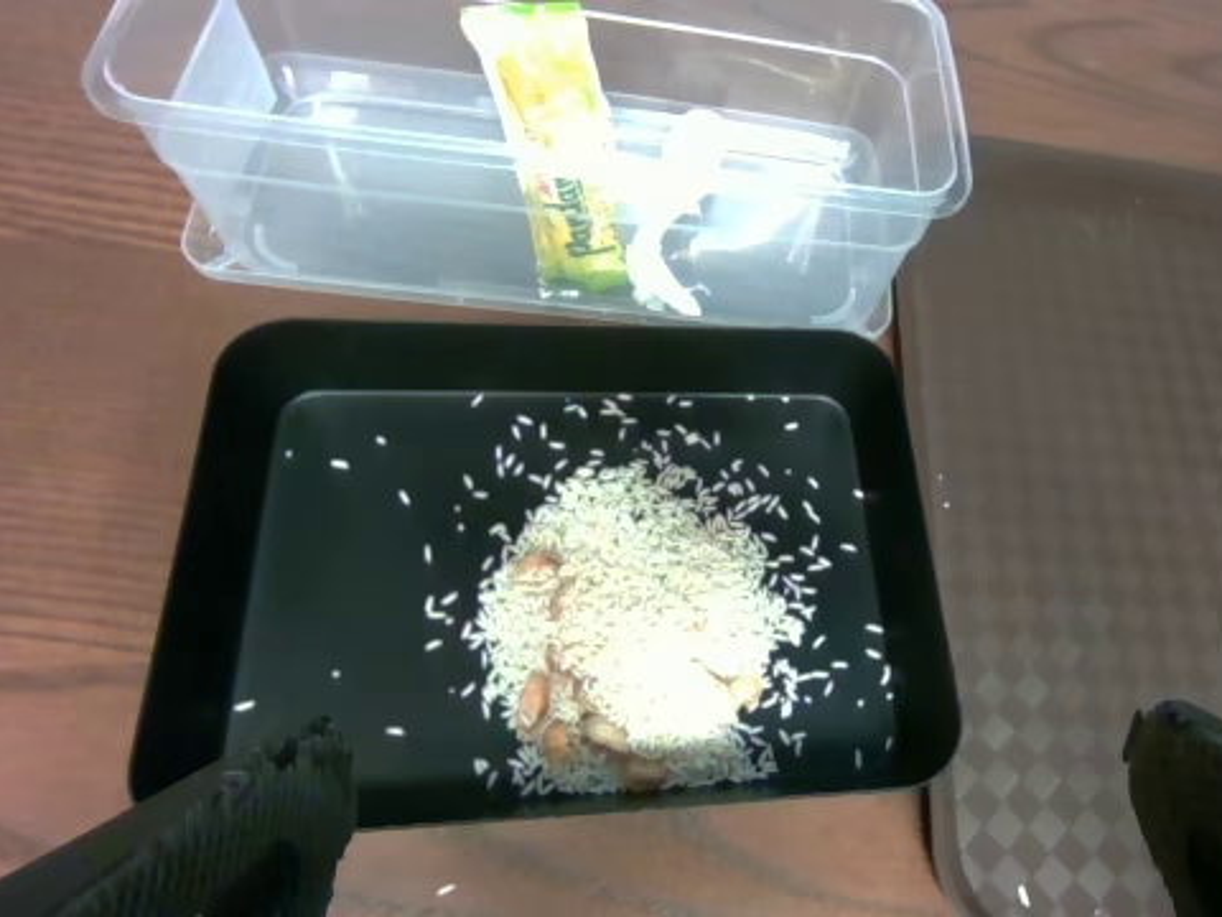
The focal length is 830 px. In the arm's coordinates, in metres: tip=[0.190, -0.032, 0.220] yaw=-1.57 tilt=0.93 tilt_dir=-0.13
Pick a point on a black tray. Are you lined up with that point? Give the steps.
Black tray: at (301, 584)
Where the gripper would land if it went straight down: (615, 831)
Gap right in the image ≈ -0.126 m
Gap up in the image ≈ 0.084 m
Image right, in the arm's axes = (cos(yaw), sin(yaw)) = (cos(-1.57), sin(-1.57)) = (0.001, -1.000)
Image up, in the arm's axes = (-sin(yaw), cos(yaw)) = (1.000, 0.001)
Move = gap right × image right + gap up × image up = -0.126 × (0.001, -1.000) + 0.084 × (1.000, 0.001) = (0.084, 0.126) m
New position = tip + move = (0.190, -0.032) + (0.084, 0.126) = (0.274, 0.094) m
Length of the move = √(0.084² + 0.126²) = 0.151 m
Lined up (within 0.02 m)? 0.151 ≥ 0.02, so no
